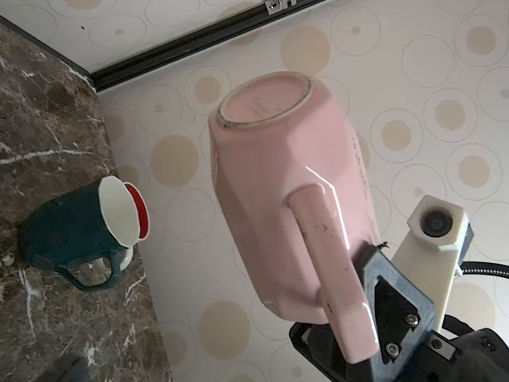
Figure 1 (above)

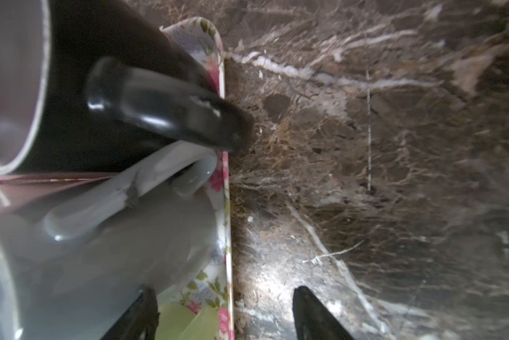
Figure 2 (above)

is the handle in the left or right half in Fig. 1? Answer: Right
